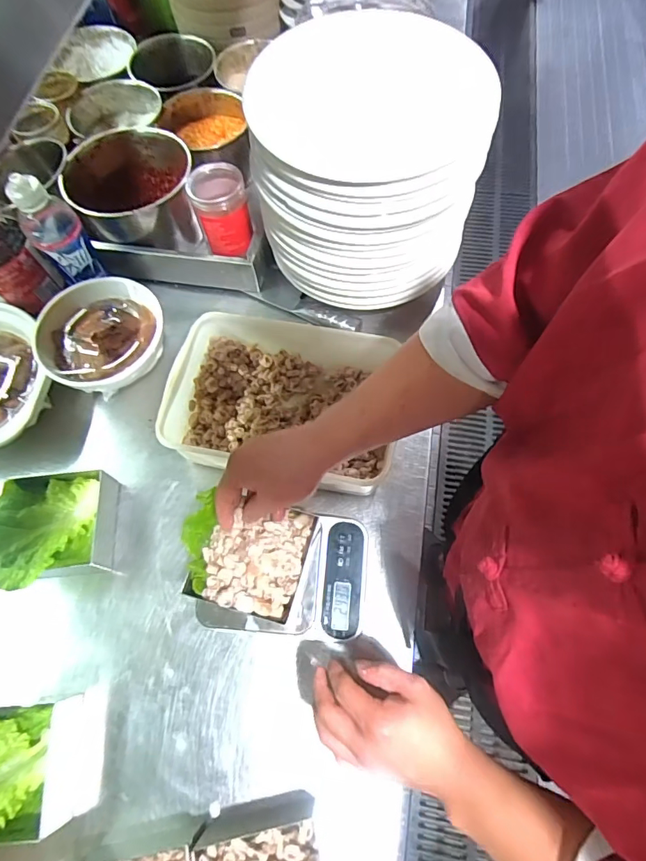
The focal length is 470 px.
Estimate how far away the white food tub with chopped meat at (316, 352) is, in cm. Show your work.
Endpoints: (158, 409), (392, 447)
True size ≈ 32.1 cm
Size in pixels = √((392 − 158)² + (447 − 409)²) = 237 px
Distance from the camera = focal length × true size / size in pixels = 470 × 32.1 / 237 = 63.7 cm
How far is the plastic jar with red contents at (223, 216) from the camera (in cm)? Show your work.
Endpoints: (210, 163), (230, 257)
True size ≈ 15.2 cm
Size in pixels = √((230 − 210)² + (257 − 163)²) = 96 px
Distance from the camera = focal length × true size / size in pixels = 470 × 15.2 / 96 = 74.4 cm
